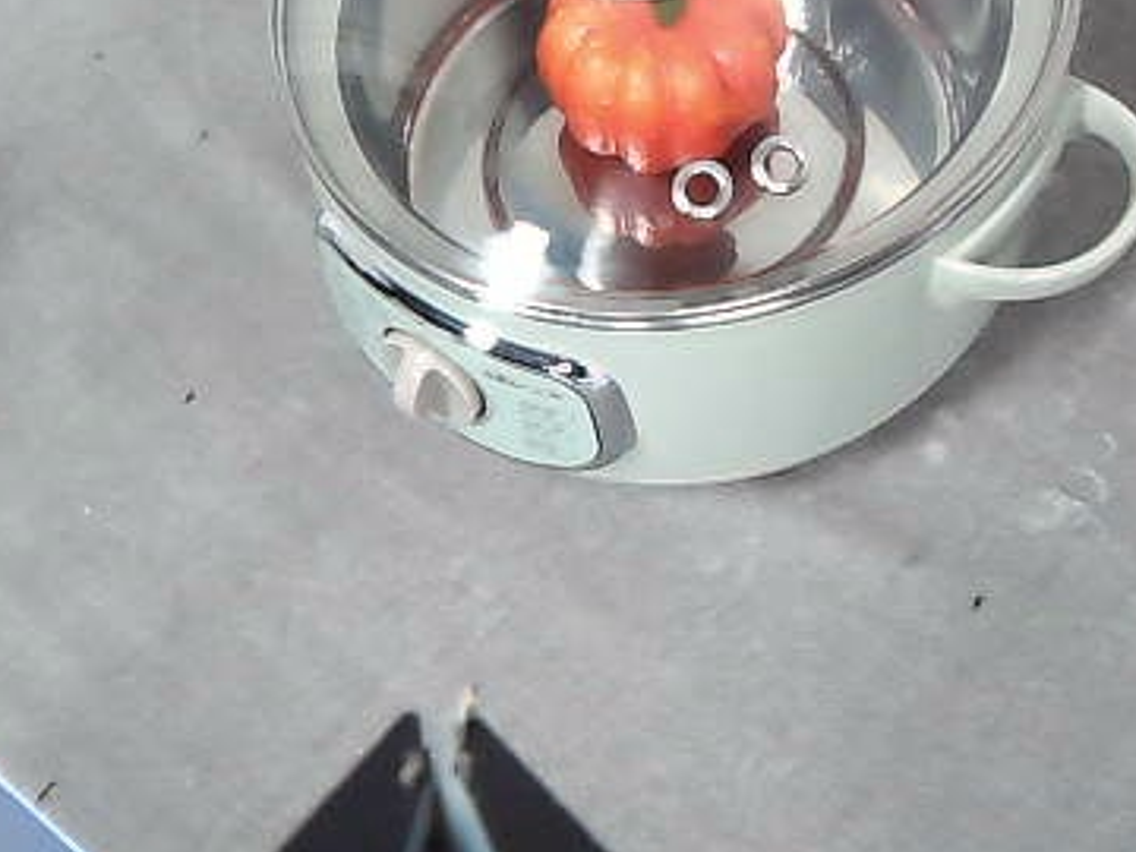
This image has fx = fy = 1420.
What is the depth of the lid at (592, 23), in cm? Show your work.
Physical size: about 23.2 cm
Opposite edges: (276, 23), (1074, 23)
Size in the image = 1074 - 276 = 798 px
Distance = focal length * physical size / size in the image = 1420 * 23.2 / 798 = 41.3 cm
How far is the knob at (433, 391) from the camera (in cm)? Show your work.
Physical size: about 3.7 cm
Opposite edges: (385, 355), (474, 421)
Size in the image = sqrt((474 - 385)^2 + (421 - 355)^2) = 111 px
Distance = focal length * physical size / size in the image = 1420 * 3.7 / 111 = 47.3 cm
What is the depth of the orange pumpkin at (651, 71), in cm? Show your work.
Physical size: about 7.5 cm
Opposite edges: (547, 86), (779, 54)
Size in the image = sqrt((779 - 547)^2 + (86 - 54)^2) = 234 px
Distance = focal length * physical size / size in the image = 1420 * 7.5 / 234 = 45.5 cm
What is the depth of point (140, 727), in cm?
51.3
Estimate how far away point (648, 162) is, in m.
0.479
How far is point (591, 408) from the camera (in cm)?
43.4
